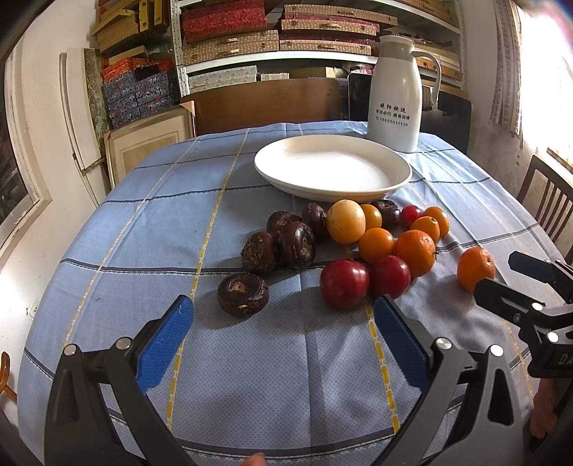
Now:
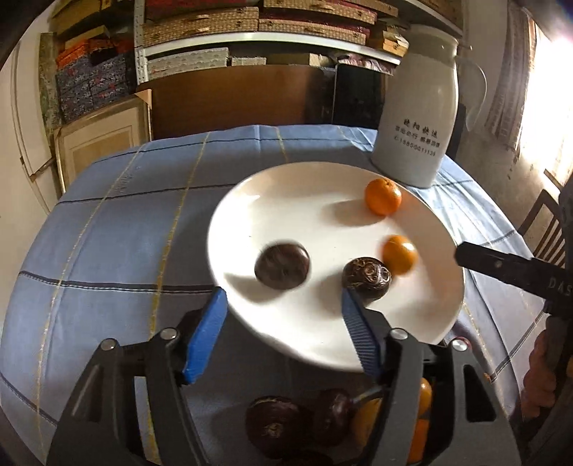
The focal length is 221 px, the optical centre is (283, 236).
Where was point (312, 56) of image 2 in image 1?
[328, 69]
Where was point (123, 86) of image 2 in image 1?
[167, 98]
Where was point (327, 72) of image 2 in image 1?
[342, 82]
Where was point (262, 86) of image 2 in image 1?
[288, 97]
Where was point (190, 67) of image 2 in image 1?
[225, 82]
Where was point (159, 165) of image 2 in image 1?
[215, 146]
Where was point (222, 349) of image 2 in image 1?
[260, 207]
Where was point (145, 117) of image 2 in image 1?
[190, 124]
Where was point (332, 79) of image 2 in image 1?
[346, 88]
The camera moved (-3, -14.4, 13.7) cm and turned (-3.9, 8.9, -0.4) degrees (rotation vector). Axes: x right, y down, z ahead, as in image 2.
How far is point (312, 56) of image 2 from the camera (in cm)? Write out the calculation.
Same point in image 1: (328, 69)
Lens distortion: too large to triangulate
Estimated depth ~ 81.4 cm
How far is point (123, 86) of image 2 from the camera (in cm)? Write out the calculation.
Same point in image 1: (167, 98)
Lens distortion: too large to triangulate
Estimated depth ~ 69.4 cm
